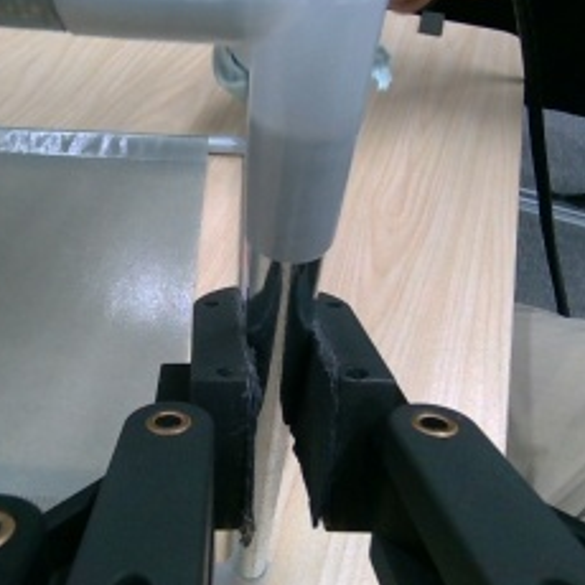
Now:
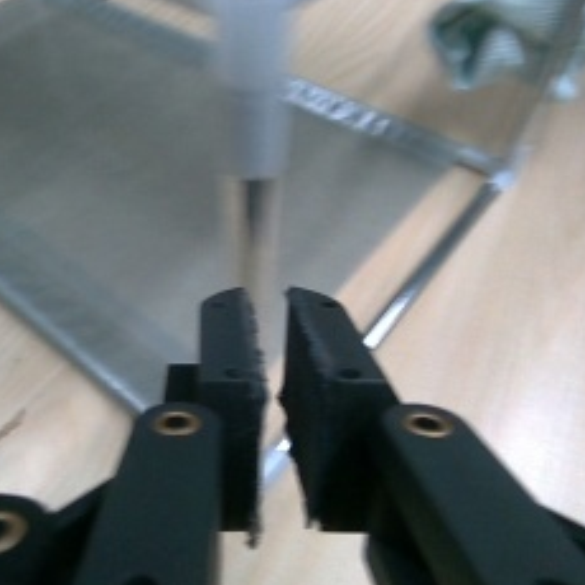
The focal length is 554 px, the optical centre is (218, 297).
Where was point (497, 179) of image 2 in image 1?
hidden
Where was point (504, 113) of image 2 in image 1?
hidden
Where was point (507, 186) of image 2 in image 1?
hidden
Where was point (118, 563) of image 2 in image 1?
on the gripper
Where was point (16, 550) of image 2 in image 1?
on the gripper
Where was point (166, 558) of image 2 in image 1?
on the gripper
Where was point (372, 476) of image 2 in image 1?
on the gripper
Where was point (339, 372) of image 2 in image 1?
on the gripper
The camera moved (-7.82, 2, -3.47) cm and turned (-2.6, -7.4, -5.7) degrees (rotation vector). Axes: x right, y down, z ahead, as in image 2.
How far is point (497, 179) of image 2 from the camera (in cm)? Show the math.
In image 1: hidden, so can't triangulate
Estimated depth ≈ 35.0 cm
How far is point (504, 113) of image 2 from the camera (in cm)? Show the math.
In image 1: hidden, so can't triangulate
Estimated depth ≈ 39.4 cm
